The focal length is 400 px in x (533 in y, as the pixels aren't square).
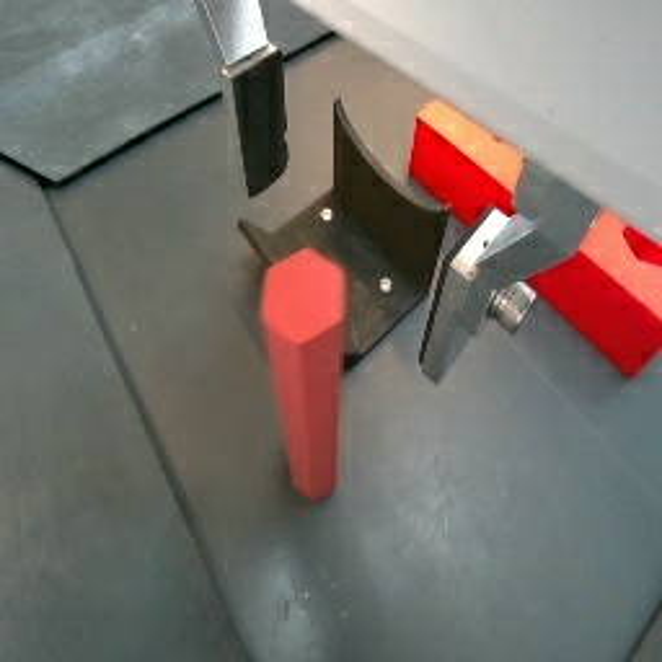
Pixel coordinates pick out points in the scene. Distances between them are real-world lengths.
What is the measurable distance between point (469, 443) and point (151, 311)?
258 millimetres

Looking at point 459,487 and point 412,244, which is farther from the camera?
point 412,244

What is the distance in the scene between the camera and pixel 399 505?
0.26 meters

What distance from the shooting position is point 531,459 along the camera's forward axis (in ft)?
0.91

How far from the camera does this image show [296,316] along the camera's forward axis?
0.14 m

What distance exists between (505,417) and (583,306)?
0.09 meters

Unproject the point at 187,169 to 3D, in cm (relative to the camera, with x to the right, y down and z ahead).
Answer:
(-13.5, -12.1, 40.0)

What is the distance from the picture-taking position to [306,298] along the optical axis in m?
0.15

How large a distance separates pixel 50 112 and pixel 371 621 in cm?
43.1

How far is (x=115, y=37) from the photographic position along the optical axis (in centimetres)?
40.0

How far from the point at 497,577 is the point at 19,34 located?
1.697 ft

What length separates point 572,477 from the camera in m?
0.27

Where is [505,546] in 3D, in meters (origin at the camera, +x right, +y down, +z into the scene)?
(0.115, 0.103, 0.253)

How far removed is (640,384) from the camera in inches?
11.74

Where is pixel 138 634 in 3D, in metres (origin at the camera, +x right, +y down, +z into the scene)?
(-0.091, 0.112, 0.196)

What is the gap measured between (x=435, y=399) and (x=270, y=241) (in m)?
0.16

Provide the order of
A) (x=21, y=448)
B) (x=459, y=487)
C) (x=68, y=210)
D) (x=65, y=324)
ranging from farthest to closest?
(x=68, y=210) → (x=65, y=324) → (x=459, y=487) → (x=21, y=448)

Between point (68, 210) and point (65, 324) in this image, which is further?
point (68, 210)

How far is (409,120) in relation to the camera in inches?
16.86

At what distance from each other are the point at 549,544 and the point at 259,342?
22.4 cm

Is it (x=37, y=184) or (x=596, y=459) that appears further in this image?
(x=37, y=184)

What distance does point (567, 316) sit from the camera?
320 millimetres

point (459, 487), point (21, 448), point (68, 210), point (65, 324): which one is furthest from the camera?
point (68, 210)
